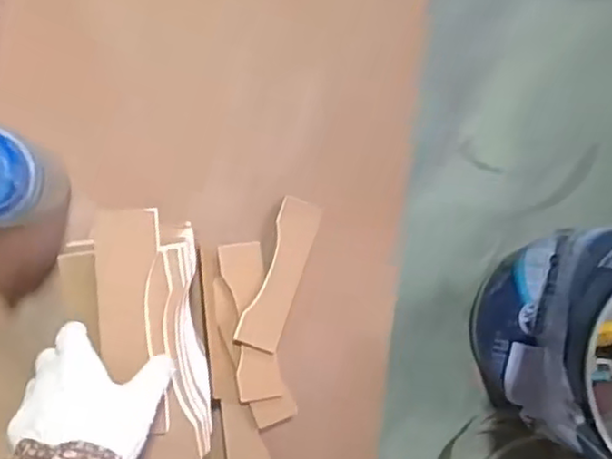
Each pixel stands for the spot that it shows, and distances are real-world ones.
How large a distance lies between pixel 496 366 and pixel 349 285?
289mm

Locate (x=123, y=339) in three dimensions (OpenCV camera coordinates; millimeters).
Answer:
(-154, 93, 558)

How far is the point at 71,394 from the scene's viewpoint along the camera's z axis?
1.539 ft

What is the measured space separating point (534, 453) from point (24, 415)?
78.9 centimetres

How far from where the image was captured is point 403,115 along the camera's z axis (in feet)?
2.723

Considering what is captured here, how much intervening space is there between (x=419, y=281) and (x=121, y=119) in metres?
0.505

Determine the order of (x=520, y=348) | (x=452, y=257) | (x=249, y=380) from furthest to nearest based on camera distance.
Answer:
(x=452, y=257), (x=520, y=348), (x=249, y=380)

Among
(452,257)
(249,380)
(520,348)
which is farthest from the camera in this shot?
(452,257)

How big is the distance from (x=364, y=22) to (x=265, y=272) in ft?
1.038

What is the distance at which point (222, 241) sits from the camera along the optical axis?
0.816m

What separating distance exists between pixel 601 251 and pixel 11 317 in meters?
0.701

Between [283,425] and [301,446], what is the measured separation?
3.5 centimetres

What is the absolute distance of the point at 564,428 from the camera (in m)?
0.796

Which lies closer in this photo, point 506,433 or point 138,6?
point 138,6

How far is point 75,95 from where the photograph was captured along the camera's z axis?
0.801 metres

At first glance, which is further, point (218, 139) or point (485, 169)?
point (485, 169)

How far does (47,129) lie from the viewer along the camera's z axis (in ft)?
2.597

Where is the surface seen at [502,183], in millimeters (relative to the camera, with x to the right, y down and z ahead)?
(300, -69, 1054)

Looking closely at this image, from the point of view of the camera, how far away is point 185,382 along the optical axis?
0.596 m

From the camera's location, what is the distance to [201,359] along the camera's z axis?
77.2 centimetres

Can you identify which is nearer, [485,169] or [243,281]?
[243,281]

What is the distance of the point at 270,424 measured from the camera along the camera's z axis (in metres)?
0.805

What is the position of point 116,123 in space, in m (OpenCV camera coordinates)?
(-0.226, -0.125, 0.806)
